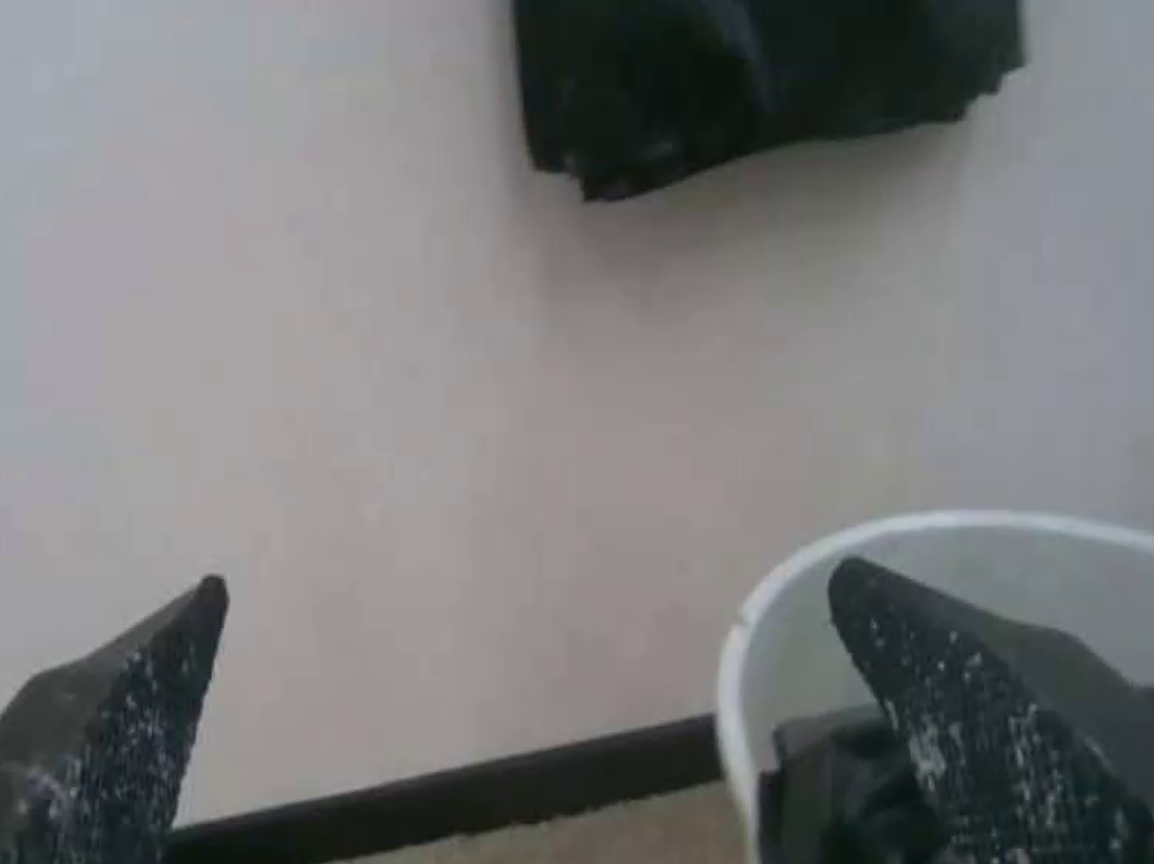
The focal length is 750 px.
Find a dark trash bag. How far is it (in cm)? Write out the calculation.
Pixel: (661, 71)
Opposite edges: (521, 82), (998, 82)
Apparent size = 998 - 521 = 477 px
Actual size ~ 28.5 cm
Distance from the camera = focal length * actual size / apparent size = 750 * 28.5 / 477 = 44.8 cm
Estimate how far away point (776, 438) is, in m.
0.57
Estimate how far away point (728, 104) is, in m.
0.43
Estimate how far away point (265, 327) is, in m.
0.51
